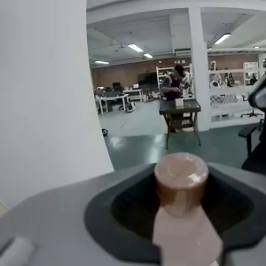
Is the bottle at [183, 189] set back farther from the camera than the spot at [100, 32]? No
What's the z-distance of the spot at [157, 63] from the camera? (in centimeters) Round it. 421 cm
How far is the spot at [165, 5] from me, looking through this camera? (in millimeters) 1581 mm
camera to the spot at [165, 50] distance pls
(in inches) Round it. 155 in
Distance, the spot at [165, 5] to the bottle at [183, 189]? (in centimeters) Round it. 267 cm
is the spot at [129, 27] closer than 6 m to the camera Yes
